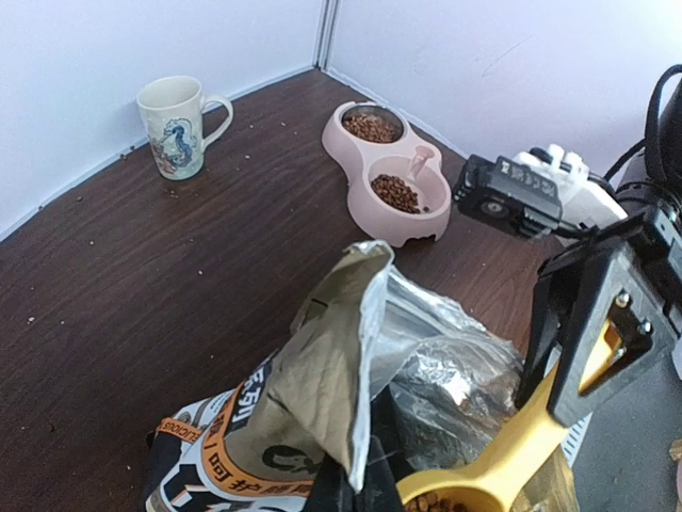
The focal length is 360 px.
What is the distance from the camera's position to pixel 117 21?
0.364 meters

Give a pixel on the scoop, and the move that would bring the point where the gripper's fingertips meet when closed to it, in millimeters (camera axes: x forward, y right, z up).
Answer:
(501,469), offset (36, 65, -35)

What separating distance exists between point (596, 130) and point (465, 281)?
0.381 meters

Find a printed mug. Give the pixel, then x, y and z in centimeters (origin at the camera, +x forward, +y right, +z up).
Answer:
(176,127), at (41.8, -23.3, 18.7)

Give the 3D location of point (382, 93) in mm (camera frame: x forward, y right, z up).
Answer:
(766, 75, 403)

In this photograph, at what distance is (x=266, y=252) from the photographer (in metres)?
0.463

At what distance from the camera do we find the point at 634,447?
1.281 feet

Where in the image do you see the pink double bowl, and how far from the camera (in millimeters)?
(410, 228), 486 millimeters

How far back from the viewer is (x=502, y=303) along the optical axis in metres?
0.491

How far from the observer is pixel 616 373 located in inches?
5.12

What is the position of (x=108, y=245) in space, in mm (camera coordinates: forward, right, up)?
(420, -335, 29)

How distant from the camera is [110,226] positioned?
1.430 feet

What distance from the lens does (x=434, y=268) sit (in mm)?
502

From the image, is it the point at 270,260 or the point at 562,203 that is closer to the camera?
the point at 562,203

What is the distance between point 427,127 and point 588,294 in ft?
2.280

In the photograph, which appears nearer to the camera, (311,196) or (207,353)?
(207,353)

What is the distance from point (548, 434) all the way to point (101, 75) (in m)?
0.656

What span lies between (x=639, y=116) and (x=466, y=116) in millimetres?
350

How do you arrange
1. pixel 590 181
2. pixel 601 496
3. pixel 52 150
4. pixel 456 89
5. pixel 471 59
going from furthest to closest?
pixel 456 89 → pixel 471 59 → pixel 52 150 → pixel 601 496 → pixel 590 181

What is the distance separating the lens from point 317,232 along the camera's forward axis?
496mm
